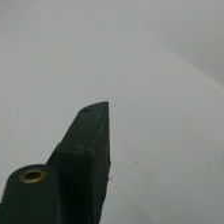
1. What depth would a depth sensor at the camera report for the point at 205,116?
18.4 centimetres.
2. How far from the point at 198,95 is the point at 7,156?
12.7 centimetres.
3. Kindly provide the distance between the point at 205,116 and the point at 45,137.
10.2 centimetres.
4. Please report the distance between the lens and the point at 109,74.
21.8 centimetres.
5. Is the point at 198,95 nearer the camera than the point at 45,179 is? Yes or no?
No.
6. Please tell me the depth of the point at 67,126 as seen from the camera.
19.3 centimetres.
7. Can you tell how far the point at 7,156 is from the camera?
18.5 centimetres.
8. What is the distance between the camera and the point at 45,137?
19.0 centimetres.
